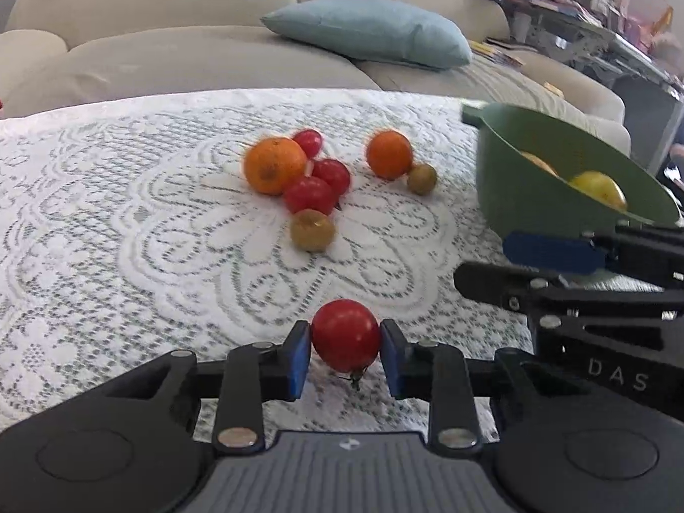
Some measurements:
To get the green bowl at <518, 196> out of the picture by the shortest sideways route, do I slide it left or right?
right
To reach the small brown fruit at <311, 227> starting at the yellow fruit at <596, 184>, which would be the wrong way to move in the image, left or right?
right
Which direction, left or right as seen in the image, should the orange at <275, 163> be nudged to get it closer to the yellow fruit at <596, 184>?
right
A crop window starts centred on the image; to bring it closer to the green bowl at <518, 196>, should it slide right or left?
right
